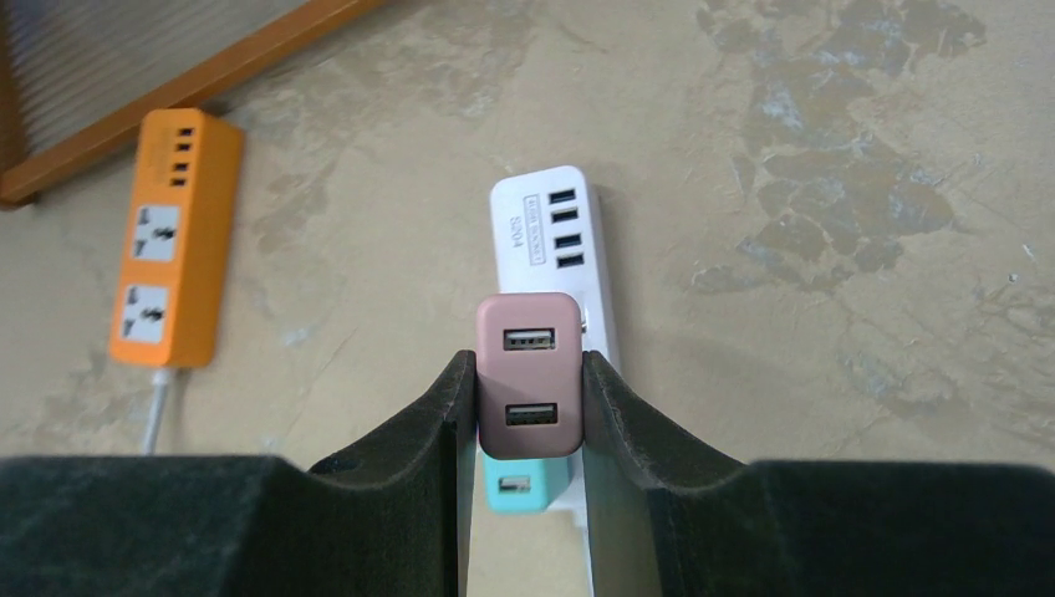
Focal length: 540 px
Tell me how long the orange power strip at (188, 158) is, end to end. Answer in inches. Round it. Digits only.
6
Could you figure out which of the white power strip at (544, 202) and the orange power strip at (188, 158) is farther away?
orange power strip
